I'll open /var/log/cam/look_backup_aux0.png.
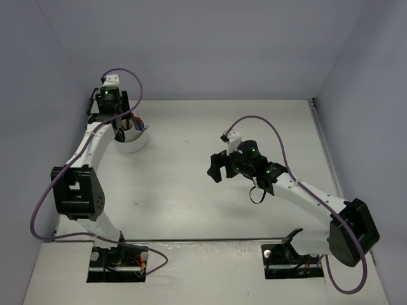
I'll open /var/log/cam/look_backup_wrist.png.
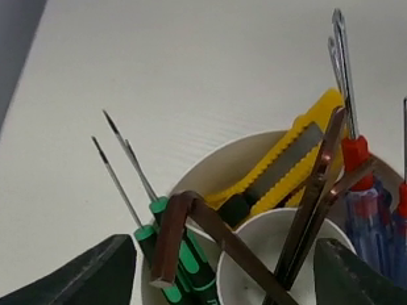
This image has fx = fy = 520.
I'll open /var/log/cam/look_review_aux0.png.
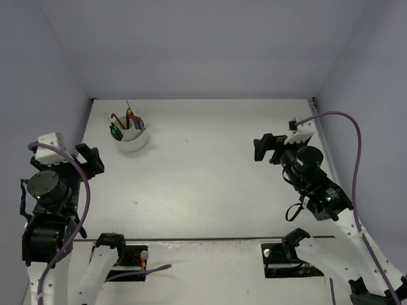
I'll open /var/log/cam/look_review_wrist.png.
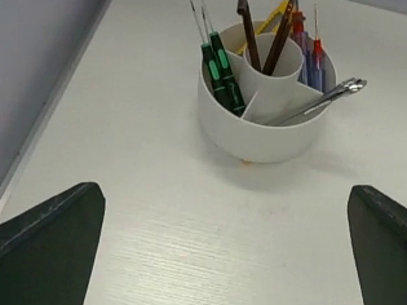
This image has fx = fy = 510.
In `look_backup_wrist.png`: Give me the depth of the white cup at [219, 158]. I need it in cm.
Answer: As far as I can tell, the white cup at [219, 158] is 25.9 cm from the camera.
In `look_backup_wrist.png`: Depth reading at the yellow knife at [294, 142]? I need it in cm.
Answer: The z-distance from the camera to the yellow knife at [294, 142] is 24.0 cm.
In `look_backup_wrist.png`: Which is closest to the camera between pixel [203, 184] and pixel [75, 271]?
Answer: Of pixel [203, 184] and pixel [75, 271], the camera is closer to pixel [75, 271].
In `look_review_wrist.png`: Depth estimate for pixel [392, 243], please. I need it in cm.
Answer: Pixel [392, 243] appears at a camera distance of 10.7 cm.
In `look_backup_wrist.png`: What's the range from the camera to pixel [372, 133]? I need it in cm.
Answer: From where the picture was taken, pixel [372, 133] is about 33.9 cm away.
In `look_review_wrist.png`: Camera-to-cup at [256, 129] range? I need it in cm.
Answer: The cup at [256, 129] lies at roughly 49.3 cm from the camera.
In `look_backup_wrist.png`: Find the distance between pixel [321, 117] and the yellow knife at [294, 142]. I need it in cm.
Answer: The vector from pixel [321, 117] to the yellow knife at [294, 142] has a length of 1.9 cm.
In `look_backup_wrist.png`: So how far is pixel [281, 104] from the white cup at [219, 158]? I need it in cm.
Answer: A straight line from pixel [281, 104] to the white cup at [219, 158] would be 11.4 cm long.
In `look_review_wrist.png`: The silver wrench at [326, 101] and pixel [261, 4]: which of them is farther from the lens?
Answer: Between the silver wrench at [326, 101] and pixel [261, 4], the object deeper in the scene is pixel [261, 4].
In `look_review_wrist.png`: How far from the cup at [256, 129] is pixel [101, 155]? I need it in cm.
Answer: The actual distance between pixel [101, 155] and the cup at [256, 129] is close to 18.3 cm.
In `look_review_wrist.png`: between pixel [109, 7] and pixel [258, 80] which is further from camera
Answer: Between pixel [109, 7] and pixel [258, 80], the one lying at greater depth is pixel [109, 7].
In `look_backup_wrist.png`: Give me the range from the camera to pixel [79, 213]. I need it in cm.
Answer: As far as I can tell, pixel [79, 213] is 36.4 cm from the camera.
